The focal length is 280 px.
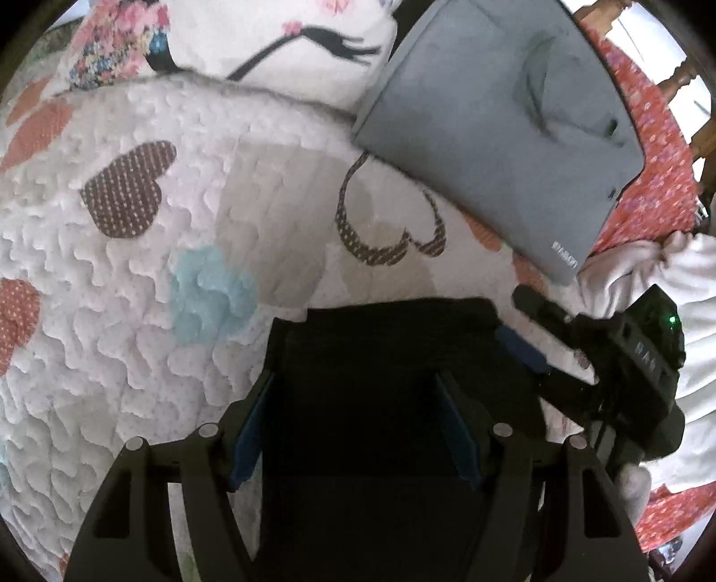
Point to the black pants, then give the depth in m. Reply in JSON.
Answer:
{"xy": [389, 340], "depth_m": 0.156}

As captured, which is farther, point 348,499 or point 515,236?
point 515,236

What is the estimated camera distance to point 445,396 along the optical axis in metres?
0.101

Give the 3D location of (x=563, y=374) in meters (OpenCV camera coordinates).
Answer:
(0.168, 0.059, 0.171)

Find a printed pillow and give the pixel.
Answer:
[277, 40]

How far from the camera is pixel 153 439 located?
0.092 metres

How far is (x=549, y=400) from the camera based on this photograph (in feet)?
0.594

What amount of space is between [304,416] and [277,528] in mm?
61

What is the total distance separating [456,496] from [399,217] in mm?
195

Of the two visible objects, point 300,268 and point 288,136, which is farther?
point 288,136

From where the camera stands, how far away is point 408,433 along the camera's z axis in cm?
12.8

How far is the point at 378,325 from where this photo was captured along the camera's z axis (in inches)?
6.28

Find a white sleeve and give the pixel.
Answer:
[688, 277]

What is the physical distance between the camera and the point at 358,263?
0.175 m

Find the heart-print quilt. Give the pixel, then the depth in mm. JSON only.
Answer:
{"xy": [156, 277], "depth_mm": 117}

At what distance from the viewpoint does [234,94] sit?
170mm

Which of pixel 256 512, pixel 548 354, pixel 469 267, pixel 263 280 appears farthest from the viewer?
pixel 548 354

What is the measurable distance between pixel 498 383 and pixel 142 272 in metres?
0.235

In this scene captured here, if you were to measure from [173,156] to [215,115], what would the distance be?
53mm

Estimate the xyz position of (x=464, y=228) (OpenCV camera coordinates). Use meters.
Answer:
(0.104, -0.069, 0.244)

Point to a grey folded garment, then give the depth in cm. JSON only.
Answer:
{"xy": [500, 134], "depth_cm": 19.9}

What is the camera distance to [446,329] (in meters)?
0.175
